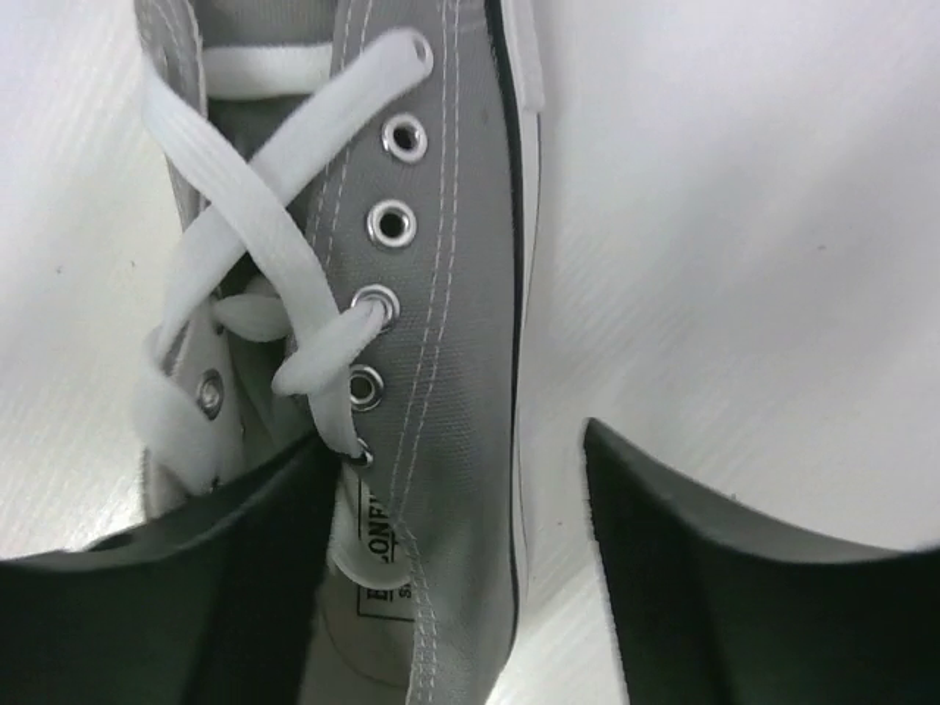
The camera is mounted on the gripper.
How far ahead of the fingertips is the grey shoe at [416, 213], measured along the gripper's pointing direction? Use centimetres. 1.4cm
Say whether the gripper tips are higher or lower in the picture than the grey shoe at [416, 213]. lower
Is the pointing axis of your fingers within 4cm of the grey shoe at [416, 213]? nope
